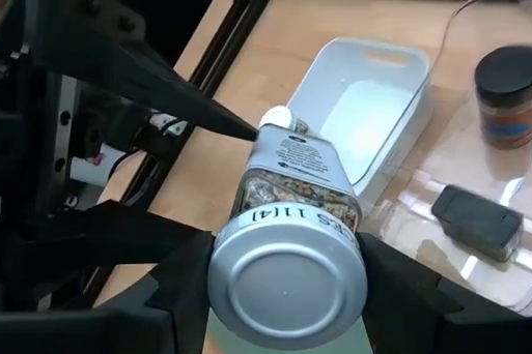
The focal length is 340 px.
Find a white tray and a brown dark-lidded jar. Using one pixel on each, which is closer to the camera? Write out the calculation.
White tray: at (366, 104), depth ≈ 44.6 cm
Brown dark-lidded jar: at (509, 95), depth ≈ 25.9 cm
Comparison: 25.9 < 44.6
Closer to the camera: brown dark-lidded jar
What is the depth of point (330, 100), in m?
0.461
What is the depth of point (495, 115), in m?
0.288
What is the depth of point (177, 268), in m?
0.077
